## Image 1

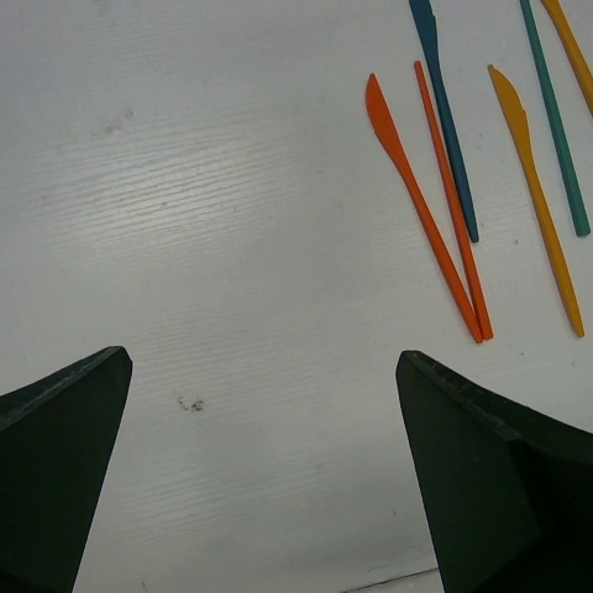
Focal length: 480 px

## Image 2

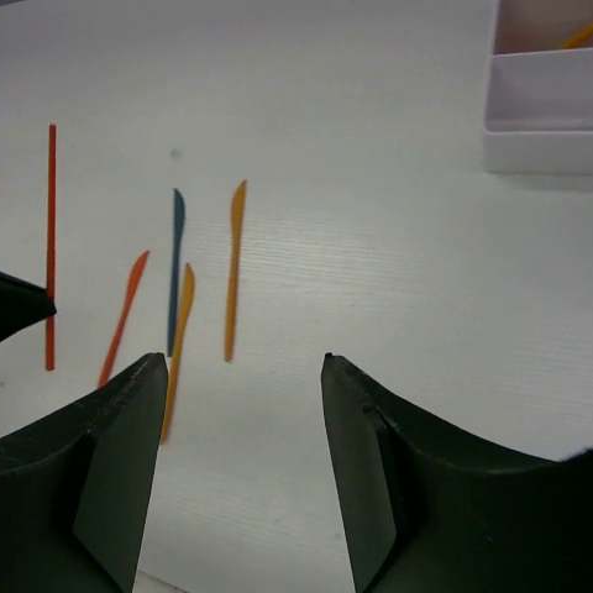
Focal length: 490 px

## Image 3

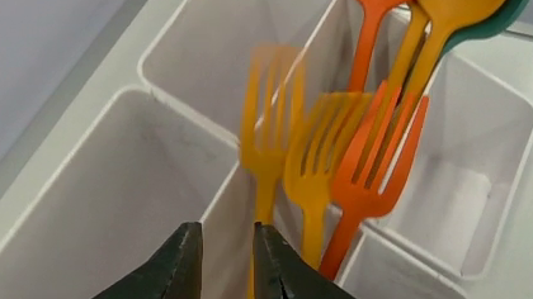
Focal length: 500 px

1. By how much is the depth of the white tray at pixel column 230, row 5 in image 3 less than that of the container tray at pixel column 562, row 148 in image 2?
11.1 centimetres
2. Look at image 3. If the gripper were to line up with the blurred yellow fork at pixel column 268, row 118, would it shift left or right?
right
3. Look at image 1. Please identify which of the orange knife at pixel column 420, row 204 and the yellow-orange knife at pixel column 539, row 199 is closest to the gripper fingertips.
the orange knife
